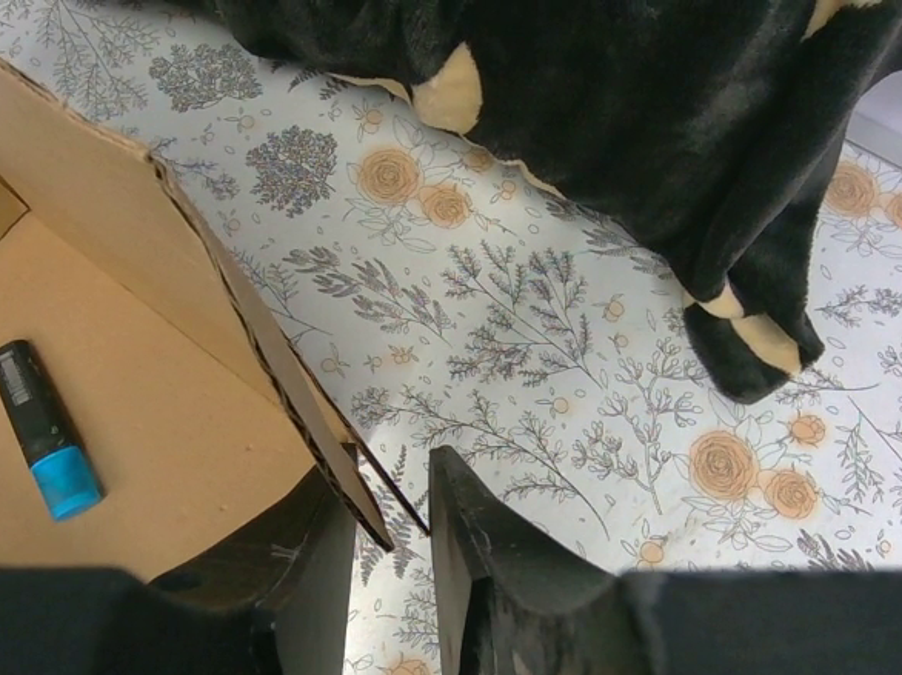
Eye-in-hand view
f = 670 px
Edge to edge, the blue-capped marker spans 2.7 centimetres.
